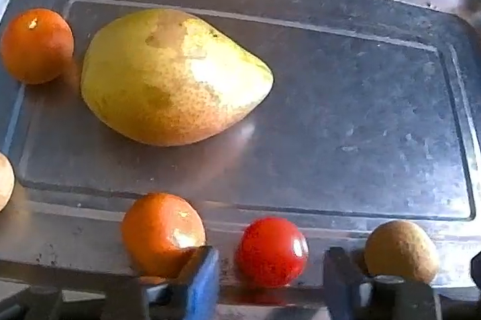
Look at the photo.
Operator: Want the brown fruit located at column 400, row 251 closer to the image centre? Push it from which side, left or right?
(A) left
(B) right
Robot: B
Operator: If the tomato located at column 271, row 251 is struck on the side facing away from the brown fruit located at column 400, row 251, which way does it get knocked from the camera's view, right or left?
(A) left
(B) right
Robot: B
Operator: Suppose the tomato located at column 271, row 251 stays put and the pear is blown away from it. Would the pear drift to the right in the photo?
(A) no
(B) yes
Robot: A
Operator: Viewing this photo on a small screen that starts at the top and scrolls down, which of the tomato located at column 271, row 251 or the pear comes into view first?
(A) the pear
(B) the tomato
Robot: A
